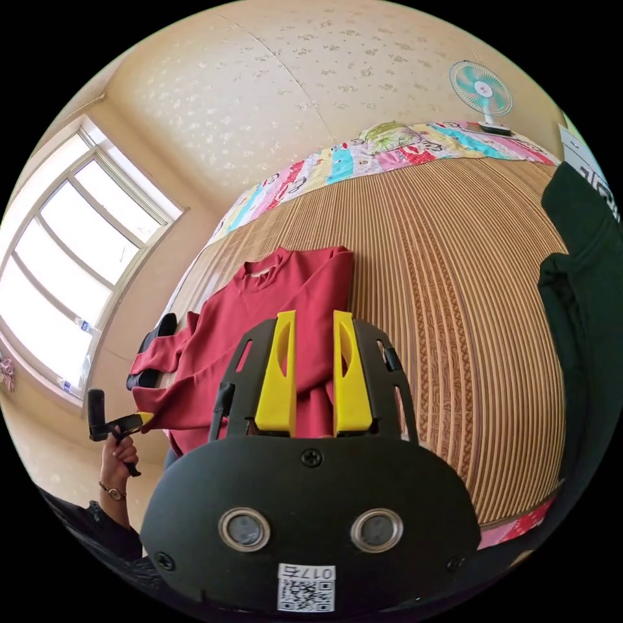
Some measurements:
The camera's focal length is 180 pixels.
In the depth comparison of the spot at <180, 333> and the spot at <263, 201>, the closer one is the spot at <180, 333>.
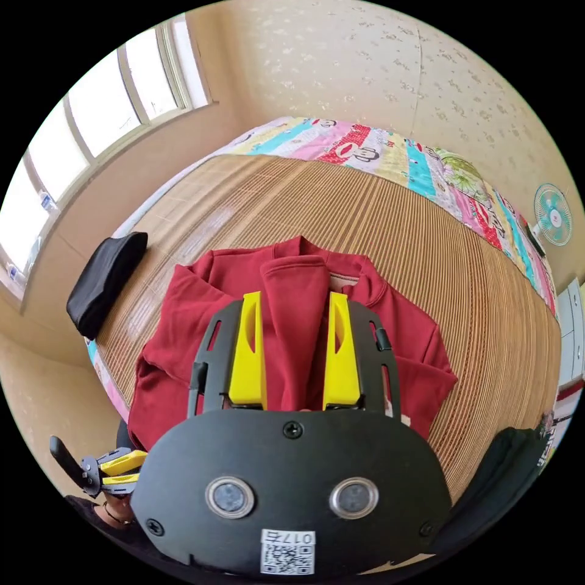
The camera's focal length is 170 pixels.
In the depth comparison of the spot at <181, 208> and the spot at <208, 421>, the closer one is the spot at <208, 421>.
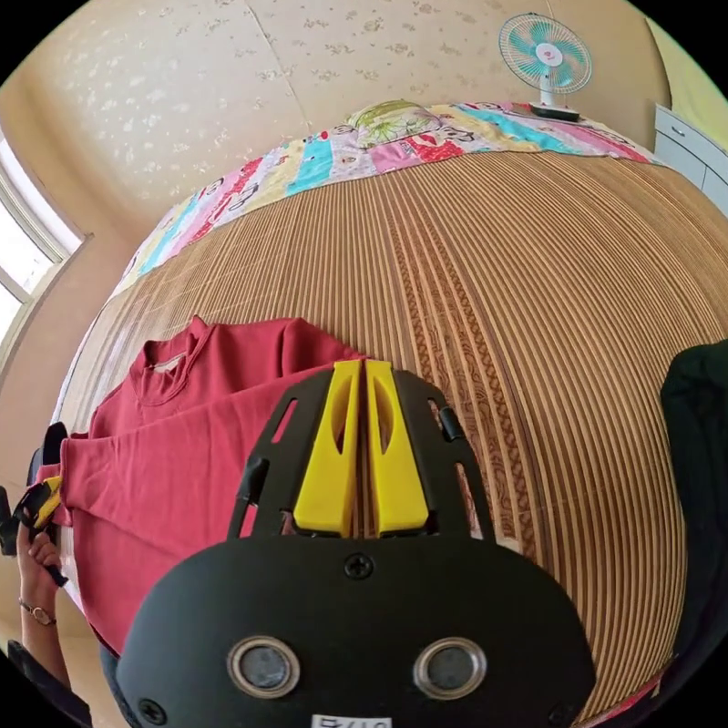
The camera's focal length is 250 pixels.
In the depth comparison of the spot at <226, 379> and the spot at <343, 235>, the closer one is the spot at <226, 379>.
